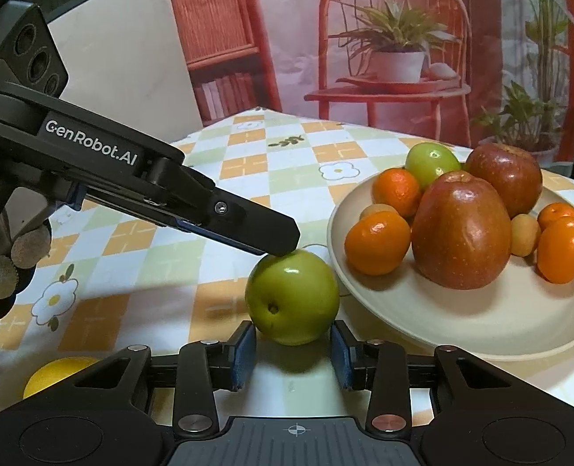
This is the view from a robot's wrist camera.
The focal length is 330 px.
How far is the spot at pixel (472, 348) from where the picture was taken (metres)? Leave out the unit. 0.135
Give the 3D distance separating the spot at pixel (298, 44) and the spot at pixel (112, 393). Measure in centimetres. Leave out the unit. 81.1
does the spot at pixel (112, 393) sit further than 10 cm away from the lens no
